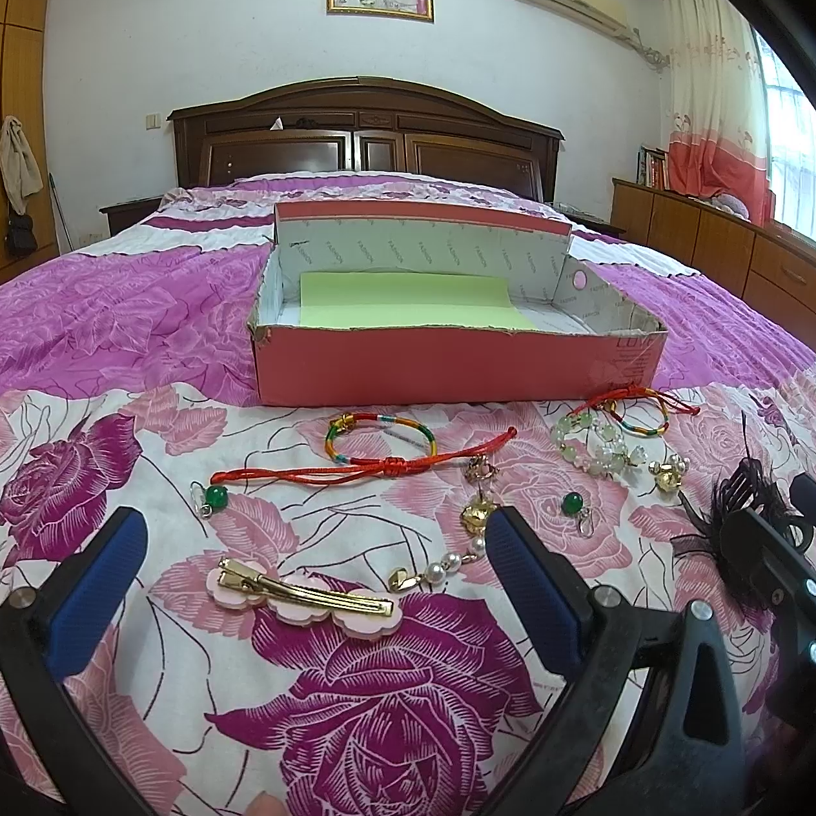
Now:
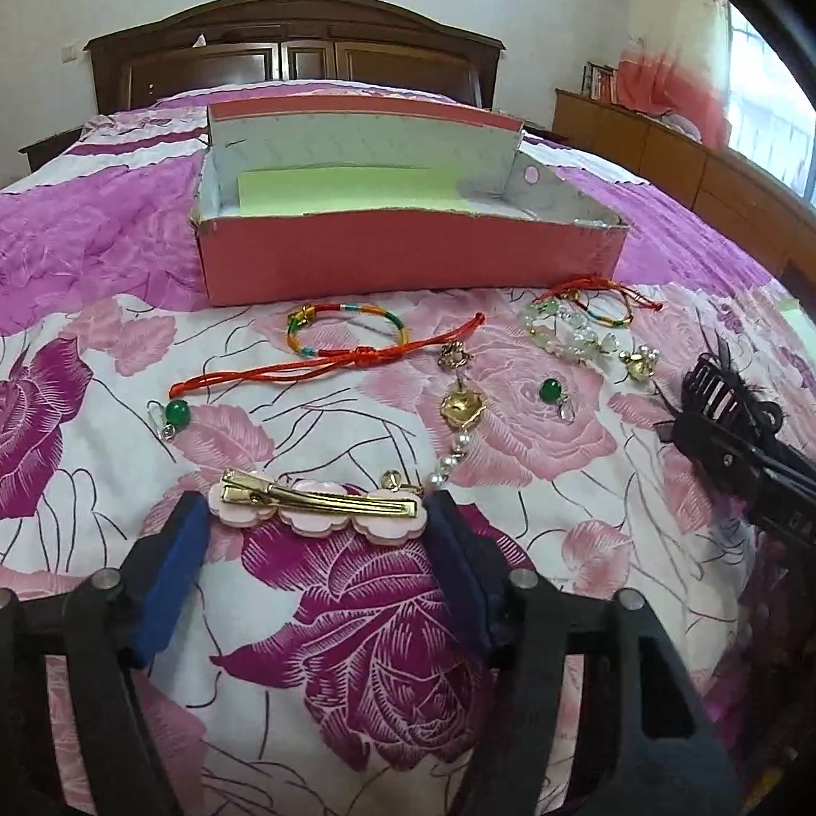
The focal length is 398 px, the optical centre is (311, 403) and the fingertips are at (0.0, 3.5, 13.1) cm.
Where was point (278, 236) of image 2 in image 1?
[325, 348]
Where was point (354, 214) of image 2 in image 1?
[396, 331]
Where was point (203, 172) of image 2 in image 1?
[266, 272]
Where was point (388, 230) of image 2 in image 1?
[428, 346]
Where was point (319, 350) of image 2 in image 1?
[351, 458]
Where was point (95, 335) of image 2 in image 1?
[152, 418]
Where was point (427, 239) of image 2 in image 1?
[465, 356]
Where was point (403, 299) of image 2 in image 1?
[440, 411]
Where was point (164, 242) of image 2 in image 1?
[226, 336]
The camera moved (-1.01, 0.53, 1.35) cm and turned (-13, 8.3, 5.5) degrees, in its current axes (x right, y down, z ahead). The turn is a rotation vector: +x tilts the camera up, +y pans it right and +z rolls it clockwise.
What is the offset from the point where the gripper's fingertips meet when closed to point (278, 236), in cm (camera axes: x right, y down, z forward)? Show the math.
Same point in image 1: (325, 348)
Lens distortion: too large to triangulate
Depth ≈ 16.5 cm
Right of the camera ≈ -1.5 cm
Down from the camera ≈ -7.4 cm
From the fingertips = (right, down, depth) - fingertips = (-1.5, -7.4, 16.5) - (0.0, 3.5, 13.1) = (-1.5, -10.9, 3.4) cm
Would the fingertips close on that exact spot? no
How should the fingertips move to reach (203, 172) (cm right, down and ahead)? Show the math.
Same point in image 1: (266, 272)
Lens distortion: too large to triangulate
Depth ≈ 20.9 cm
Right of the camera ≈ -6.7 cm
Down from the camera ≈ -14.3 cm
From the fingertips = (right, down, depth) - fingertips = (-6.7, -14.3, 20.9) - (0.0, 3.5, 13.1) = (-6.7, -17.8, 7.8) cm
Would the fingertips close on that exact spot? no
